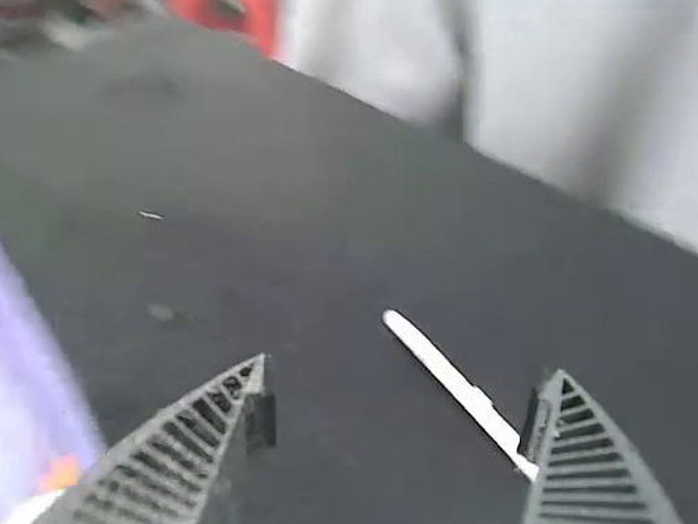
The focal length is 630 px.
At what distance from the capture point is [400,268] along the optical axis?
1.450 feet

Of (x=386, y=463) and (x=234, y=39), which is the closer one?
(x=386, y=463)

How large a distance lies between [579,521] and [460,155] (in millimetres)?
464

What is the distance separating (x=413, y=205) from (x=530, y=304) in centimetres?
11.8

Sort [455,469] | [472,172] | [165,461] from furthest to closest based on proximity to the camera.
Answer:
1. [472,172]
2. [455,469]
3. [165,461]

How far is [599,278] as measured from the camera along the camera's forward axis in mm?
441

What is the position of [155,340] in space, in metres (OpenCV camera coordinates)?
(-0.124, 0.051, 0.396)

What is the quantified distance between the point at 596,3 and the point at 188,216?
377 mm

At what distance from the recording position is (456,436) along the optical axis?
1.175 ft

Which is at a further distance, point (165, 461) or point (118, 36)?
point (118, 36)

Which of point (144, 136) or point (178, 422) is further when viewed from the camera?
point (144, 136)

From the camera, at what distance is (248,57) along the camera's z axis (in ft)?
2.071

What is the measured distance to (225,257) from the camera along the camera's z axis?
1.463ft

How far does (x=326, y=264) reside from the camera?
0.443 m

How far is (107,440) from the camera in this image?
13.72 inches

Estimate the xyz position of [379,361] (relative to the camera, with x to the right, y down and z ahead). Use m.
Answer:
(0.019, 0.062, 0.390)

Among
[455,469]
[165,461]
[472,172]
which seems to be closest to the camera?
[165,461]

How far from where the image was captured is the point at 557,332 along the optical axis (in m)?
0.409

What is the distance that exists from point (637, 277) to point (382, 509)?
0.244 metres

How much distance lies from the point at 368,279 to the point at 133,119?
10.99 inches

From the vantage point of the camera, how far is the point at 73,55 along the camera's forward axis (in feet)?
2.062

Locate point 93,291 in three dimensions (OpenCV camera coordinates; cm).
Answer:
(-17.6, 2.0, 42.3)

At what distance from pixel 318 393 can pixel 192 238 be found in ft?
0.528
